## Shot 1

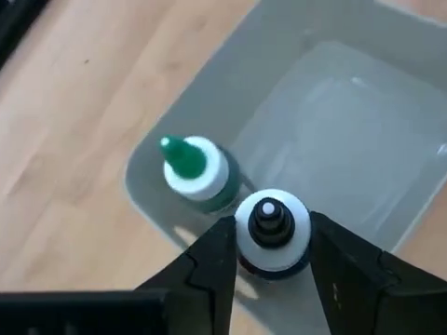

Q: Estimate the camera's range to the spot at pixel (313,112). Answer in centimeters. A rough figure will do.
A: Approximately 23 cm.
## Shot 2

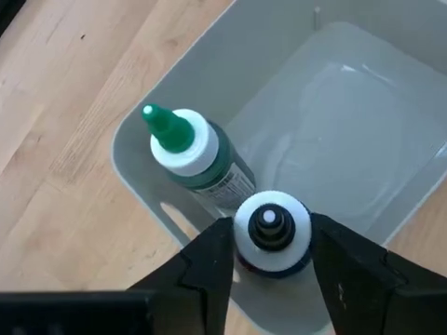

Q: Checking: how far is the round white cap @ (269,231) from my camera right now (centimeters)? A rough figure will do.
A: That's 10 cm.
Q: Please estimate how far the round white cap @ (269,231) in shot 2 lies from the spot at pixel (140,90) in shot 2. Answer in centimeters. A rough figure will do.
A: ~21 cm
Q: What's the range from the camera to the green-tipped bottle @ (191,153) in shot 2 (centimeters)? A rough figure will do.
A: 12 cm, roughly.
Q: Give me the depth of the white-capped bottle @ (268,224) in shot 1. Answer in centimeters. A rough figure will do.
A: The white-capped bottle @ (268,224) in shot 1 sits about 9 cm away.
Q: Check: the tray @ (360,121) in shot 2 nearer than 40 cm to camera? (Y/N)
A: Y.
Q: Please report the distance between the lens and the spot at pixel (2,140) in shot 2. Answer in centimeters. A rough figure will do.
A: 30 cm, roughly.
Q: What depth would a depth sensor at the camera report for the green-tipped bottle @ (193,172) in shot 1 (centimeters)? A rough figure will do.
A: Somewhere near 13 cm.
